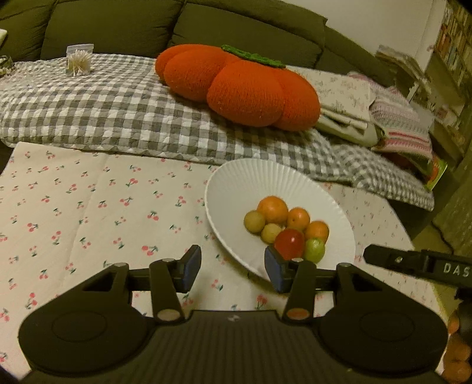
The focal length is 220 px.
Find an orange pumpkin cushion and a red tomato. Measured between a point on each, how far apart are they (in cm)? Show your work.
Orange pumpkin cushion: at (239, 86), depth ≈ 31.0 cm
Red tomato: at (290, 243), depth ≈ 22.6 cm
Difference in the image plane ≈ 22.8 cm
Depth difference = 31.0 - 22.6 = 8.4 cm
Distance = sqrt(difference in the image plane^2 + depth difference^2) = sqrt(22.8^2 + 8.4^2) = 24.3 cm
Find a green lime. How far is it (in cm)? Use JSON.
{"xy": [314, 250], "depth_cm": 22.9}
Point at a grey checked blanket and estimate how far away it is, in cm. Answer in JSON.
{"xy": [112, 109], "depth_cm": 29.5}
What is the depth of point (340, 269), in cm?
8.8
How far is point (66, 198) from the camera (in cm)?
22.1
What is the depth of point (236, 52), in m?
0.369
